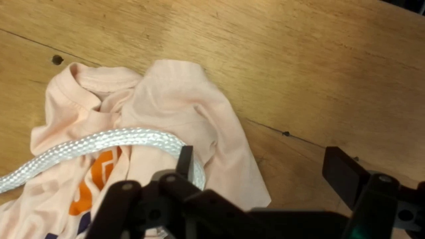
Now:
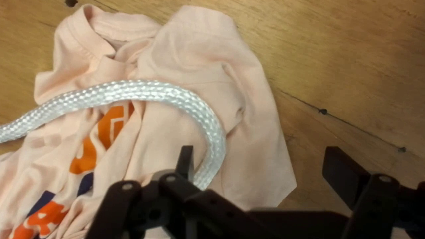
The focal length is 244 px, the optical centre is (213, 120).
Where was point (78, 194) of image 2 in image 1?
[78, 232]
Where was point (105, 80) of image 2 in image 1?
[94, 131]
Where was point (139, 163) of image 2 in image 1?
hidden
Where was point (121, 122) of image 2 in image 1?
[111, 164]
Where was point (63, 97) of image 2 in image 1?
[58, 149]
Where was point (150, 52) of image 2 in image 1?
[132, 104]
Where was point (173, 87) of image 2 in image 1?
[154, 132]
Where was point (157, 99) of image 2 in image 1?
[141, 143]
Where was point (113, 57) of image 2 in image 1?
[100, 107]
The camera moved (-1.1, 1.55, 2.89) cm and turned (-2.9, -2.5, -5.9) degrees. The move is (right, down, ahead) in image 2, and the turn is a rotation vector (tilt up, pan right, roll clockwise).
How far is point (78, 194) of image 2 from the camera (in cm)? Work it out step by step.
Match in image 1: (78, 232)
Lens distortion: small
With the camera's turn undone = (78, 232) rotated by (2.9, 2.5, 5.9) degrees = (84, 202)
Shift in y = 202 - 194 = 8 px, too small to triangulate
Depth by eye ≈ 15.9 cm
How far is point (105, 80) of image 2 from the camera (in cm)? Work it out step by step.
Match in image 1: (94, 131)
Lens distortion: small
With the camera's turn undone = (94, 131) rotated by (2.9, 2.5, 5.9) degrees = (107, 107)
Shift in y = 107 - 80 = 27 px
Pixels from centre = 107 - 120 = -13 px
Depth = (focal length * move down - pixels from centre * move ahead) / shift = (244 * 1.55 - (-13) * 2.89) / 27 = (378.2 - (-37.57)) / 27 = 415.77 / 27 = 15.4 cm
